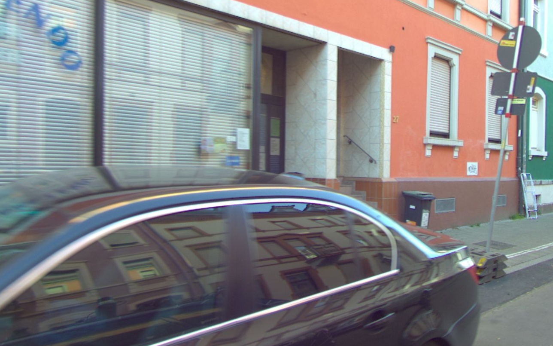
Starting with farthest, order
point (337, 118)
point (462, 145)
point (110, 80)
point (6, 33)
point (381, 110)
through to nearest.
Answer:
point (462, 145) > point (381, 110) > point (337, 118) > point (110, 80) > point (6, 33)

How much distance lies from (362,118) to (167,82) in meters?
4.35

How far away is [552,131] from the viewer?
13.8 meters

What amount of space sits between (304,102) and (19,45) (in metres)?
4.37

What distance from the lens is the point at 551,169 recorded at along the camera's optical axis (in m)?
13.8

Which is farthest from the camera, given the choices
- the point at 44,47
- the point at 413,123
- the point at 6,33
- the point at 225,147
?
the point at 413,123

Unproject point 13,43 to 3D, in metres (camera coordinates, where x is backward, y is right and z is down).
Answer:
(-4.59, -2.76, -1.30)

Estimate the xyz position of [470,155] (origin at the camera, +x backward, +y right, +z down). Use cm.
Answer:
(-1036, 481, -43)

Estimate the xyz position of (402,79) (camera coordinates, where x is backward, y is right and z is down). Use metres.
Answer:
(-8.58, 2.58, -1.84)

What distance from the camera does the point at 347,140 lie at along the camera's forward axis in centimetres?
895

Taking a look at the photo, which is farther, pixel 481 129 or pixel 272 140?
pixel 481 129

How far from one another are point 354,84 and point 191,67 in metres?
4.09

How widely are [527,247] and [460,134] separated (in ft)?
10.8

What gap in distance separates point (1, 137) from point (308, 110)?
4.61m

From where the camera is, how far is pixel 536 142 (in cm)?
1339

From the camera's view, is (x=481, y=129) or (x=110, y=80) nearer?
(x=110, y=80)

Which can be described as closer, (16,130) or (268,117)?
(16,130)

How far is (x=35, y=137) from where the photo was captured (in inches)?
183

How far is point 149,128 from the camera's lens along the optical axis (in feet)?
18.0

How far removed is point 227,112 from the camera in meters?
6.20

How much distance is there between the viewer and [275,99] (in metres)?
7.74

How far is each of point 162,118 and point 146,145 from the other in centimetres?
41

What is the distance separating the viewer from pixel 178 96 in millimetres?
5708
